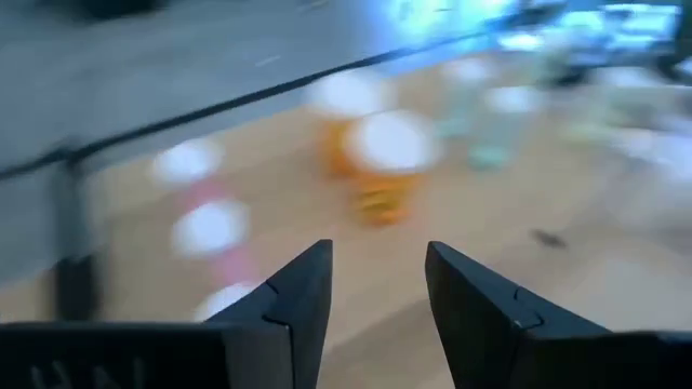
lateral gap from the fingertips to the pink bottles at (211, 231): Left by 8 cm
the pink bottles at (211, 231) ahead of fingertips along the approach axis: 6 cm
